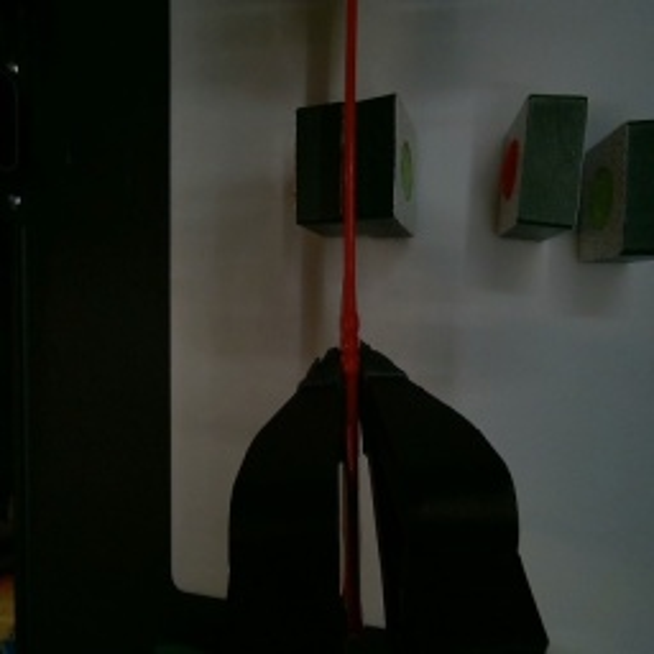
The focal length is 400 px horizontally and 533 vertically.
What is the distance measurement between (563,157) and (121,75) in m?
0.216

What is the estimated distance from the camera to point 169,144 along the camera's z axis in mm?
210

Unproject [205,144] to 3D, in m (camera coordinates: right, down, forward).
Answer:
(-0.064, -0.071, 0.207)

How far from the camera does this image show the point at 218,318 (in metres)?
0.209

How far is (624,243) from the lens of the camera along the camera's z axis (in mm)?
132

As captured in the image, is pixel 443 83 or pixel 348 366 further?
pixel 443 83

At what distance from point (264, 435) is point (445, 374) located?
121 mm

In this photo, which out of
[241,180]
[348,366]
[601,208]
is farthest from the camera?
[241,180]

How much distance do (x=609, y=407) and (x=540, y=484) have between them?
3.9 centimetres

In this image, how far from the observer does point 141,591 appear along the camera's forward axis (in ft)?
0.743

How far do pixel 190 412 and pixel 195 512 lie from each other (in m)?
0.041

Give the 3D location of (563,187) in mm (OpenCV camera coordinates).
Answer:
(78, -35, 133)

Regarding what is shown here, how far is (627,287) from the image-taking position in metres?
0.172

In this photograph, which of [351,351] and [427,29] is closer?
[351,351]

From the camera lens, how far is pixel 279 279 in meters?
0.202

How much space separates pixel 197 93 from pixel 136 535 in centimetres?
18.5

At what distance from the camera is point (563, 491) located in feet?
0.591

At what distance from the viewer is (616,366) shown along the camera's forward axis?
17.4 cm

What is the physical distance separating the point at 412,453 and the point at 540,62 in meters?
0.161

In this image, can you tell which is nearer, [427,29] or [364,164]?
[364,164]

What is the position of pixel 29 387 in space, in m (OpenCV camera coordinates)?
(-0.178, 0.026, 0.234)

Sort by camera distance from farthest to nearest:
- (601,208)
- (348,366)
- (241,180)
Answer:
(241,180) > (601,208) > (348,366)

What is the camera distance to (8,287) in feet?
0.757
